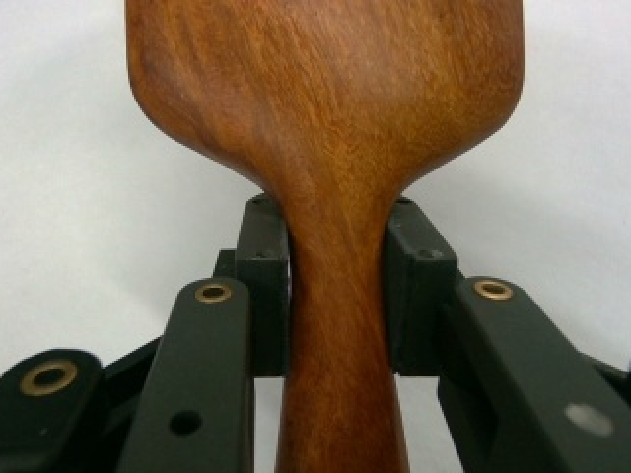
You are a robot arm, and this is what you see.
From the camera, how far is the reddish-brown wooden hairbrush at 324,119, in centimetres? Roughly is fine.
8cm.
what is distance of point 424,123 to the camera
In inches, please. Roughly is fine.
3in.
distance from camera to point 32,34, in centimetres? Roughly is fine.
26cm.
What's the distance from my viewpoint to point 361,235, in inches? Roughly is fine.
3in.
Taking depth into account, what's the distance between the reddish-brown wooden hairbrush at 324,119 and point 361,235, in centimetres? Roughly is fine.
2cm.
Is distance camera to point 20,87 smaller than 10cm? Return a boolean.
False
